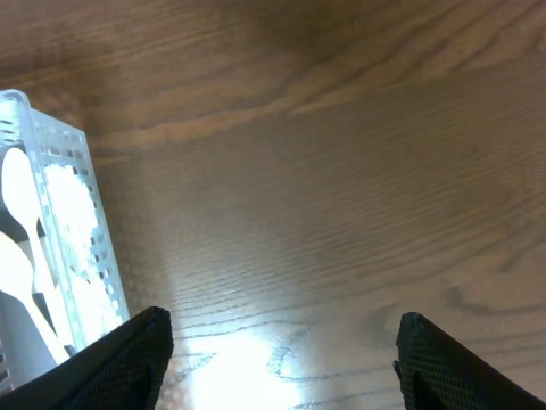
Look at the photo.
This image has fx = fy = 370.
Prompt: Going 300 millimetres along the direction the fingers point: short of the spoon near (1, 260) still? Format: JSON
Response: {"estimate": false}

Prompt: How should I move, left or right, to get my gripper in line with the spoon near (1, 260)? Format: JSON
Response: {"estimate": "left"}

